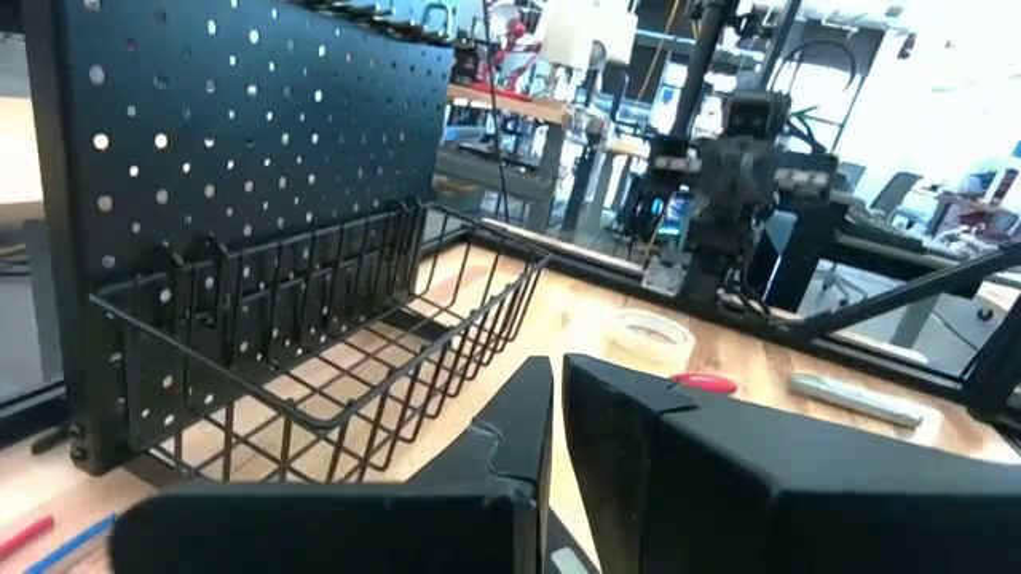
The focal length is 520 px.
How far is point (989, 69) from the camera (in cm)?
315.8
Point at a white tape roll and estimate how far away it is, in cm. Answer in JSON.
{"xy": [650, 343], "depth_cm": 56.8}
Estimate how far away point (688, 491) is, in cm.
5.4
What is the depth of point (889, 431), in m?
0.53
